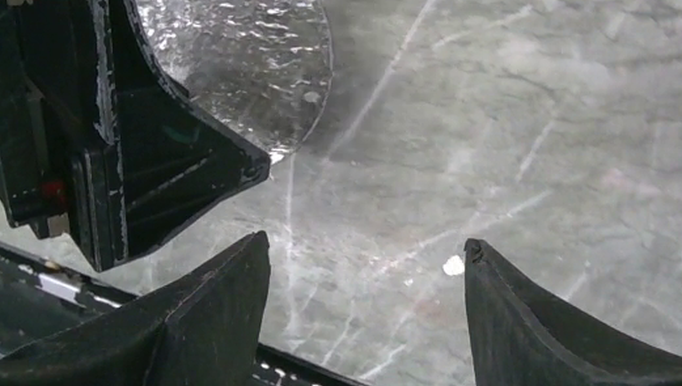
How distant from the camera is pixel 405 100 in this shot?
0.263 m

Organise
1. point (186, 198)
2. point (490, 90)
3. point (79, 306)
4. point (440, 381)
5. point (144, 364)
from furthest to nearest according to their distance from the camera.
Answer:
point (79, 306)
point (440, 381)
point (490, 90)
point (186, 198)
point (144, 364)

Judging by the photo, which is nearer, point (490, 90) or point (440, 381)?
point (490, 90)

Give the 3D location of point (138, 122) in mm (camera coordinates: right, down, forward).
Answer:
(-68, -24, 195)

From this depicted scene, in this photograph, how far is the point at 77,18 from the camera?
6.44 inches

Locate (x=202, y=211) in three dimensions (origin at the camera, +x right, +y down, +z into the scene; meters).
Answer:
(-0.055, 0.007, 0.232)

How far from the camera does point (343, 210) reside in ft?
0.926

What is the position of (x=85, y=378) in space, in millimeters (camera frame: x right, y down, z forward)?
(-27, 20, 63)

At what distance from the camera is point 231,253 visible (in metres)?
0.130

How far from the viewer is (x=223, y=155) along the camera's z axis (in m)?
0.229

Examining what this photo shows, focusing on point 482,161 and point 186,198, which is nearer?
point 186,198

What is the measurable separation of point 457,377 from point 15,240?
0.927ft

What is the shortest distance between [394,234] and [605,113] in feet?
0.360

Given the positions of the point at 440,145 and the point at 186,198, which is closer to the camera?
the point at 186,198

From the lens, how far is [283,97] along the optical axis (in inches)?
11.28

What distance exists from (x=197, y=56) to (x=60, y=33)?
13.1 centimetres

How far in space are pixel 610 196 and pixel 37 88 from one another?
22.1 centimetres

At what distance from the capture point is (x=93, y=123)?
178 millimetres

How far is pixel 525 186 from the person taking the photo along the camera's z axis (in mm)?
248

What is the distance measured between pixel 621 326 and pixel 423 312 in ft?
0.291

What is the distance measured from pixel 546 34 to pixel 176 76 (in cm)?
19.0

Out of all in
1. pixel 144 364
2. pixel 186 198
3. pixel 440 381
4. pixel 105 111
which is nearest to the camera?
pixel 144 364

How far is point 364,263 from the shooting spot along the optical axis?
28.1 centimetres
